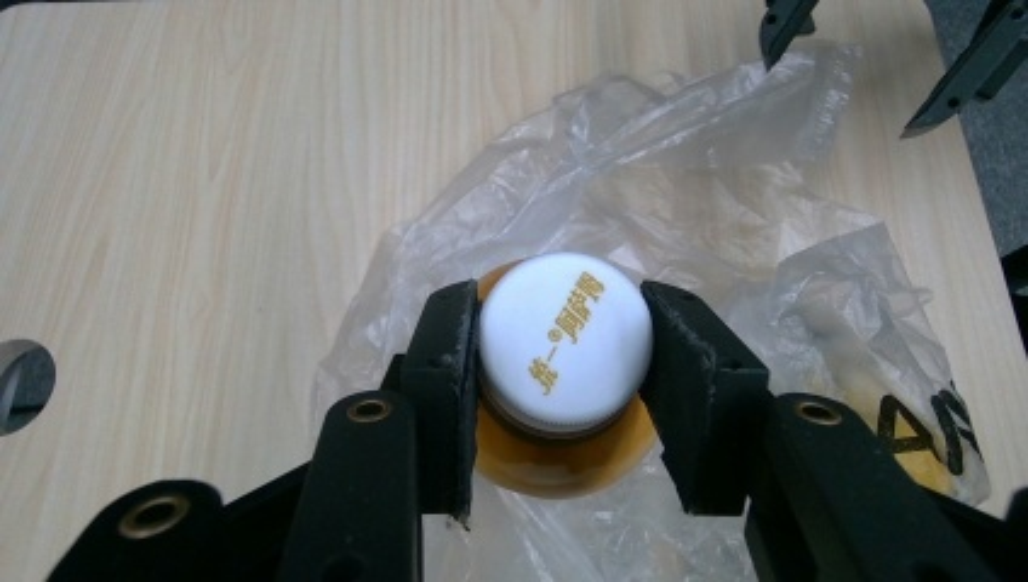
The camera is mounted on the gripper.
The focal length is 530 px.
In camera coordinates, the white cap has a depth of 3.5 in.
The real-world width of the white cap is close to 1.1 in.
